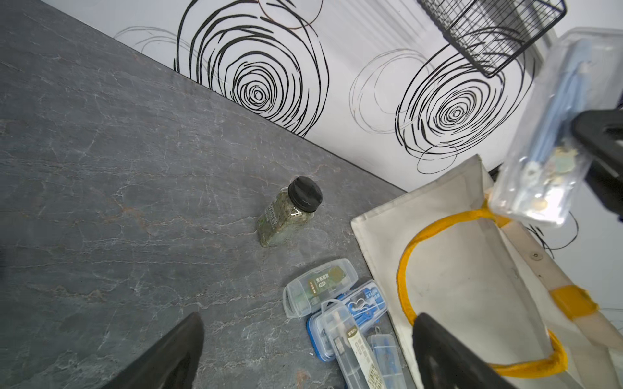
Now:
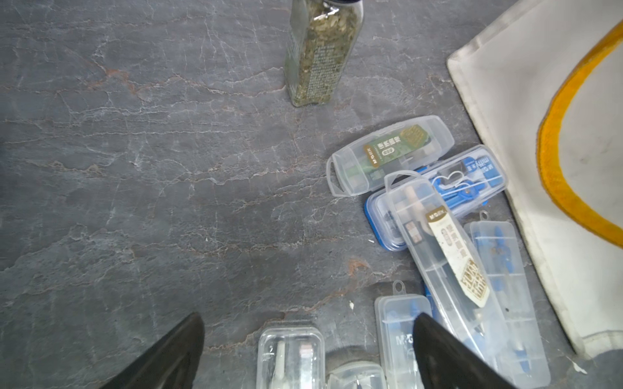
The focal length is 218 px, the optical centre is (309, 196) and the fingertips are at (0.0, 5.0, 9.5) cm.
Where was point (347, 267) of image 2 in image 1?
[295, 378]
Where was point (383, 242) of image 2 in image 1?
[319, 354]
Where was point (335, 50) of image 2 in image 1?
[297, 226]
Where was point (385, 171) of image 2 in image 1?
[320, 298]
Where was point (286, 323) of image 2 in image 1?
out of view
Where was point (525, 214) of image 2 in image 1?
[399, 328]
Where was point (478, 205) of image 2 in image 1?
[374, 322]
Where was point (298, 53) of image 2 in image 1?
[276, 223]
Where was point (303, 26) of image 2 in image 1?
[282, 213]
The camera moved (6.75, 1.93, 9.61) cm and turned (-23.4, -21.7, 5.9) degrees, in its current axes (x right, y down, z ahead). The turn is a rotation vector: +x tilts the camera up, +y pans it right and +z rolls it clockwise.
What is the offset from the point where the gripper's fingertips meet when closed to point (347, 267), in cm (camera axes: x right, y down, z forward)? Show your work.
Same point in image 1: (295, 378)
Lens distortion: small
With the camera's turn undone = (295, 378) rotated by (23.4, 21.7, -5.9) degrees = (387, 262)
Shift in x = 387 - 347 = 40 px
Pixels from centre = 387 - 309 = 78 px
Depth = (focal length · move right - pixels from centre · move ahead) / shift = (218 · 6.75 - 78 · 9.61) / 40 = (1471.5 - 749.58) / 40 = 721.92 / 40 = 18.0 cm
Right of the camera ≈ 3.1 cm
Down from the camera ≈ 5.5 cm
From the fingertips = (right, down, depth) - fingertips = (3.1, 5.5, 18.0) - (0.0, 5.0, 9.5) = (3.1, 0.5, 8.5) cm
Between the fingers? no
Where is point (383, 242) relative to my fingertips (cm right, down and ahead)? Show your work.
Same point in image 1: (319, 354)
Lens distortion: small
With the camera's turn undone = (319, 354) rotated by (23.4, 21.7, -5.9) degrees = (409, 247)
Shift in x = 409 - 383 = 26 px
Pixels from centre = 409 - 309 = 100 px
Depth = (focal length · move right - pixels from centre · move ahead) / shift = (218 · 6.75 - 100 · 9.61) / 26 = (1471.5 - 961) / 26 = 510.5 / 26 = 19.6 cm
Right of the camera ≈ 6.6 cm
Down from the camera ≈ 3.9 cm
From the fingertips = (right, down, depth) - fingertips = (6.6, 3.9, 19.6) - (0.0, 5.0, 9.5) = (6.6, -1.1, 10.1) cm
Between the fingers? no
